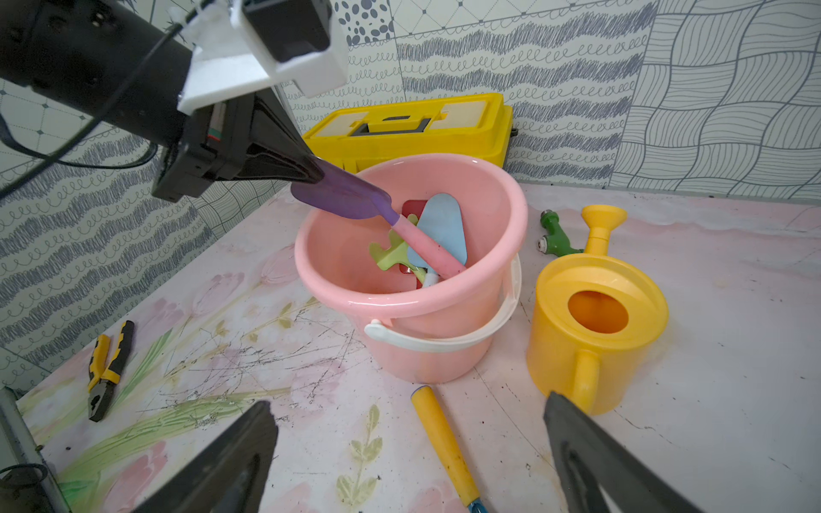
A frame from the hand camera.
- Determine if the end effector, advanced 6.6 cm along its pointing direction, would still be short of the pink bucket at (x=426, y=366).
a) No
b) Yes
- b)
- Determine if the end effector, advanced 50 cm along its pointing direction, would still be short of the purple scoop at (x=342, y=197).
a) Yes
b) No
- b)
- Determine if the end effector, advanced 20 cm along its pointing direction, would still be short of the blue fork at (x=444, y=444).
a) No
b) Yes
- a)
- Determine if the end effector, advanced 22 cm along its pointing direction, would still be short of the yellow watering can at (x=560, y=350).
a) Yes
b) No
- b)
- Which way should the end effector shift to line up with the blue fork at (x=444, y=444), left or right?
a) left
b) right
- b)
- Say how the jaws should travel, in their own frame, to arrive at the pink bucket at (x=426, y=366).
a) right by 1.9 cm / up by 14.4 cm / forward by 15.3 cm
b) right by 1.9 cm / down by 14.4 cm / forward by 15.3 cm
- b)
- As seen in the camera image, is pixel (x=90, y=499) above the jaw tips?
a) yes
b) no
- b)
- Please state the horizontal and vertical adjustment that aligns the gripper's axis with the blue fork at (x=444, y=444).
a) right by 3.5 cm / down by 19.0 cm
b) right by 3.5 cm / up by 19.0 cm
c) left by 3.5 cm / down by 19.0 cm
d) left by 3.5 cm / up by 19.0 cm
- a)
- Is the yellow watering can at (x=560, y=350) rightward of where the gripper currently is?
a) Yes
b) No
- a)
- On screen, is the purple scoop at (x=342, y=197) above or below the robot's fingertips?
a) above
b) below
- a)
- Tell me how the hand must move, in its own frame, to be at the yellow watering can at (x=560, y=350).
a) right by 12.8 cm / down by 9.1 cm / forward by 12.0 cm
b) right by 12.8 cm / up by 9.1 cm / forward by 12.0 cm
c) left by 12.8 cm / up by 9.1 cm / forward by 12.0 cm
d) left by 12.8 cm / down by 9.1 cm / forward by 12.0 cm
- a)
